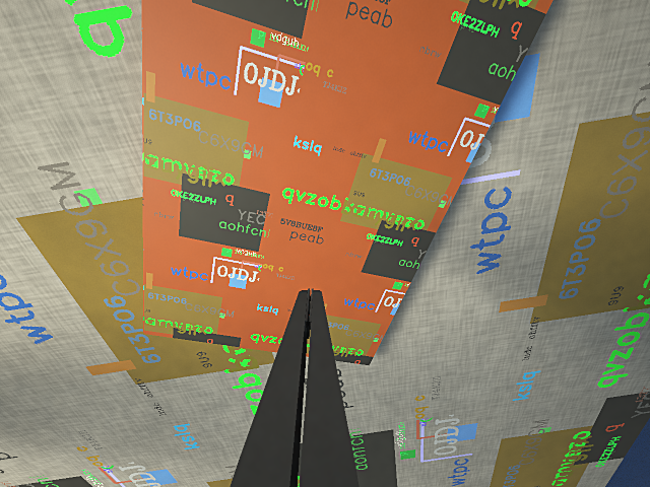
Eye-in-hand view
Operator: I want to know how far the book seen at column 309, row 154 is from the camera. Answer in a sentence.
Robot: The distance from the camera to the book seen at column 309, row 154 is 16.1 cm.
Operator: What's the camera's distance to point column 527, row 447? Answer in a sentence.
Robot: Relative to the camera, point column 527, row 447 sits at a depth of 35.2 cm.
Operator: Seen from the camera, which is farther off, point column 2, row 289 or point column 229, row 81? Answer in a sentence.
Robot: Looking at point column 2, row 289 and point column 229, row 81, the one further back is point column 2, row 289.
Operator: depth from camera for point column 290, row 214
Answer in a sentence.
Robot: The picture puts point column 290, row 214 at a depth of 17.8 cm.
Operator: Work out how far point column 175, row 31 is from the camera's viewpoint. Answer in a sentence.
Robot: The distance between the lens and point column 175, row 31 is 13.2 cm.
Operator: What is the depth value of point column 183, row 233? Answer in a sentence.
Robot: Looking through the camera, point column 183, row 233 is about 17.9 cm away.
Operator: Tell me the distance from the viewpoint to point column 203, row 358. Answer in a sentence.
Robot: Point column 203, row 358 is at a depth of 24.9 cm.
